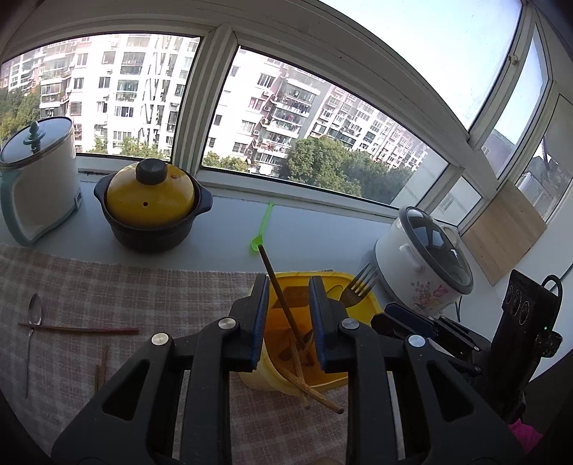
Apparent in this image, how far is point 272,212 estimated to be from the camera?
50.6cm

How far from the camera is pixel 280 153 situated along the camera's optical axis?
20.00 inches

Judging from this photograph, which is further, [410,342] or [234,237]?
[234,237]

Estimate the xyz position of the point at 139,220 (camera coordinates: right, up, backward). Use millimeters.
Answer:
(-192, 7, -241)

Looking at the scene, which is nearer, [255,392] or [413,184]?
[255,392]

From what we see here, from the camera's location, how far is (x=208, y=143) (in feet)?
1.423

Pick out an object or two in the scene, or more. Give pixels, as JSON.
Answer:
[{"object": "yellow tub", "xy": [277, 335]}, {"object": "chopstick", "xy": [283, 304]}]

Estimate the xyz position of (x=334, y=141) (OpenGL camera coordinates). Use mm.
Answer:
(119, 214, -518)

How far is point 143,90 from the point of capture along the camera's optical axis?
0.298 m

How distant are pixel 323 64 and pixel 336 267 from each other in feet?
1.344

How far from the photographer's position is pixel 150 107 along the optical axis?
33.0cm

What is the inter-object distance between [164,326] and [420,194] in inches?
37.31

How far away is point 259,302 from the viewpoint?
0.310ft

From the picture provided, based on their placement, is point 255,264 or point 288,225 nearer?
point 255,264

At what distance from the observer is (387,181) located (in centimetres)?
68.0

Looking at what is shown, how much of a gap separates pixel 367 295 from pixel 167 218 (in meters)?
0.270

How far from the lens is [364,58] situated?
0.305 m

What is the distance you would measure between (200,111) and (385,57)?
369mm
